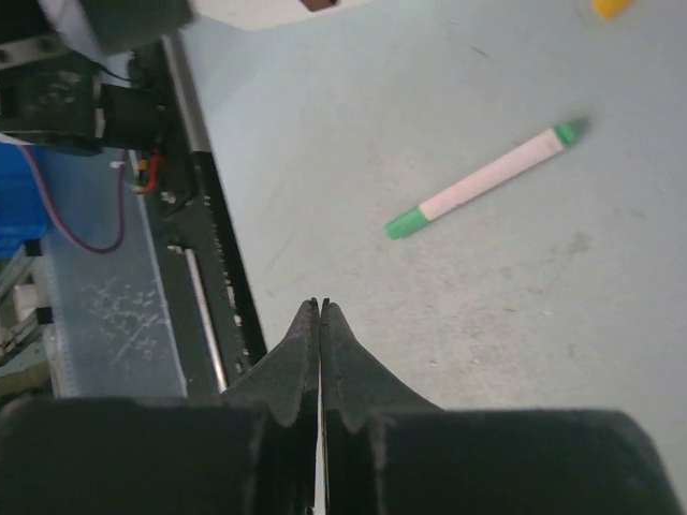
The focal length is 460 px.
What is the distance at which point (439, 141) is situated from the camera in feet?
0.951

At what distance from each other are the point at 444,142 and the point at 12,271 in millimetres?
926

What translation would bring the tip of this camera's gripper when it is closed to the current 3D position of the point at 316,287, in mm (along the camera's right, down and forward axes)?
(-15, 6, 217)

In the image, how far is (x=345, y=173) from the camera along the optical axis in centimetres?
34.0

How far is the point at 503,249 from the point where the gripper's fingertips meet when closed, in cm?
15.6

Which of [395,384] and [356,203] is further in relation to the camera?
[356,203]

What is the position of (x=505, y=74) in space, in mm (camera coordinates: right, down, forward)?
(90, -102, 261)

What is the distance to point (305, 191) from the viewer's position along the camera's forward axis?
0.368 meters

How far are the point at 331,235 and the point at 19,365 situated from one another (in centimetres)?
112.3

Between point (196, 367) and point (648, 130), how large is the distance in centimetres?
43.2

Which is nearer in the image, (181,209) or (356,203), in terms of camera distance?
(356,203)

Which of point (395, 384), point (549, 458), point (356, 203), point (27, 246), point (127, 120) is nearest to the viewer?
point (549, 458)

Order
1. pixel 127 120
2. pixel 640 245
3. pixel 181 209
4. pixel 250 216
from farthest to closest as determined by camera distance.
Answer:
pixel 181 209 → pixel 127 120 → pixel 250 216 → pixel 640 245

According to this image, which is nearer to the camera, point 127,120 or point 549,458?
point 549,458

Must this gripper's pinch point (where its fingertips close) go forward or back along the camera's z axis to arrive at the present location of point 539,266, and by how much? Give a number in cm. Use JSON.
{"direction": "forward", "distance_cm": 10.7}

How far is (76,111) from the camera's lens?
1.295ft

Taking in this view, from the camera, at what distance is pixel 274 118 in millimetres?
386

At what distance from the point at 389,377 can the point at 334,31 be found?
0.314m

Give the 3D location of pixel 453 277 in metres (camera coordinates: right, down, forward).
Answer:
(0.068, 0.012, 0.289)

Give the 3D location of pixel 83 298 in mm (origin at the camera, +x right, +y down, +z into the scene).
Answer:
(-391, 62, 676)

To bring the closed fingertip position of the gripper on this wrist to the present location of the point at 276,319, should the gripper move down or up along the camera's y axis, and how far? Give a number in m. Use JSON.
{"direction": "down", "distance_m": 0.037}

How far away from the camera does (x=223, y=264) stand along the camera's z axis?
1.450 feet

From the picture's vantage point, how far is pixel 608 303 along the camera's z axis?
0.235m

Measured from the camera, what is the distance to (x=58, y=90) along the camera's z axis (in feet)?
1.260

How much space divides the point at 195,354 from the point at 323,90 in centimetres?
29.7

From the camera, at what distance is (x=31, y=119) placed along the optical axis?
0.378 meters

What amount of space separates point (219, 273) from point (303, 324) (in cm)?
34.9
